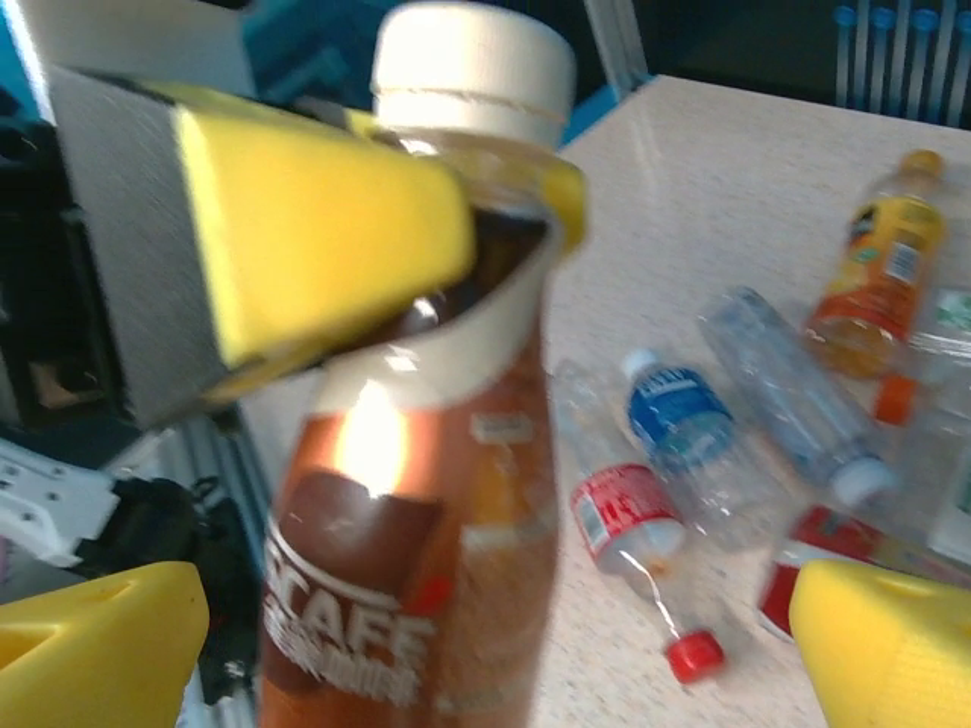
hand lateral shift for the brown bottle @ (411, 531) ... 0.013 m left
